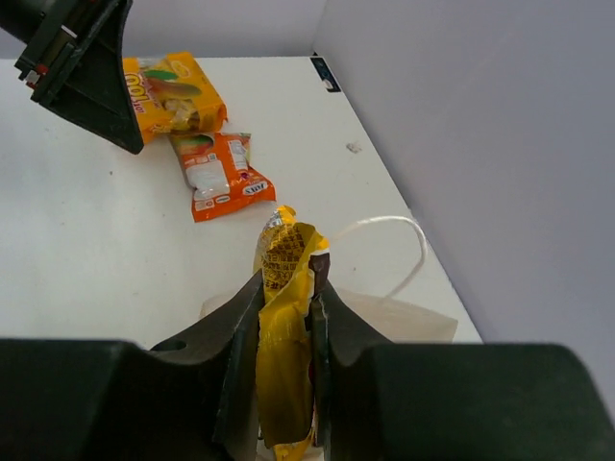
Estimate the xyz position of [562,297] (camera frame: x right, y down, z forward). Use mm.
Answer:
(347, 83, 507)

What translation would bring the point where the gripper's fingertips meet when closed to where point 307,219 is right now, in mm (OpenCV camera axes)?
(6, -45, 493)

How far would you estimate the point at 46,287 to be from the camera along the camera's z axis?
47.1 centimetres

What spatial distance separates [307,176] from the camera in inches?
27.03

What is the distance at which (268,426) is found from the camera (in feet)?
0.340

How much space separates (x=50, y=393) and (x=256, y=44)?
0.913m

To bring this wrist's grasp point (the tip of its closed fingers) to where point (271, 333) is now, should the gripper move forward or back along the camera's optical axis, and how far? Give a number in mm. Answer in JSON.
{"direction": "back", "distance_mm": 44}

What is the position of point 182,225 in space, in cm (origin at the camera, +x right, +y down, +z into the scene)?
(-19.0, -1.6, 56.7)

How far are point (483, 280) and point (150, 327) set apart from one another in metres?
0.513

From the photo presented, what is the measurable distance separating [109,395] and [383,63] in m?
0.782

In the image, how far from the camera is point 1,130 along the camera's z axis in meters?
0.551

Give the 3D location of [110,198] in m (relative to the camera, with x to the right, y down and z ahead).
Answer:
(-0.292, -0.056, 0.552)

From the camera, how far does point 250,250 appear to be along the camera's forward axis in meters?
0.582

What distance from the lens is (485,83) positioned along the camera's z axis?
1.781 ft

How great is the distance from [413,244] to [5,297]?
61.2 cm

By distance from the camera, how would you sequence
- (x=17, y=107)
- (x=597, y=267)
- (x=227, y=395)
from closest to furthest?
(x=227, y=395), (x=597, y=267), (x=17, y=107)

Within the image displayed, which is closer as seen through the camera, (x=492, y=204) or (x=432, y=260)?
(x=492, y=204)

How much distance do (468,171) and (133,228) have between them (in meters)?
0.522

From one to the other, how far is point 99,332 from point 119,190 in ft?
0.702

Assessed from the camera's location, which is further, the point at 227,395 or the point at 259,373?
the point at 259,373

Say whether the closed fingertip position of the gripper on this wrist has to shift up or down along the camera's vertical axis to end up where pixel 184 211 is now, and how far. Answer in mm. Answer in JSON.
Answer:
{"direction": "up", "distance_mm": 54}

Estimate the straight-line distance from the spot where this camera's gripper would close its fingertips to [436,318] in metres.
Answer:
0.201

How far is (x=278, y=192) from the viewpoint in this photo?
2.133 feet

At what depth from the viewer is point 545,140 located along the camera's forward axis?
1.598 feet

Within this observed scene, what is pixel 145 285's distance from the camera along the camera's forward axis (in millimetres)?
509

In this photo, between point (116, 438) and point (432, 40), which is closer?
point (116, 438)

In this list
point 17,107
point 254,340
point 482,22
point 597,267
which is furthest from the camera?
point 17,107
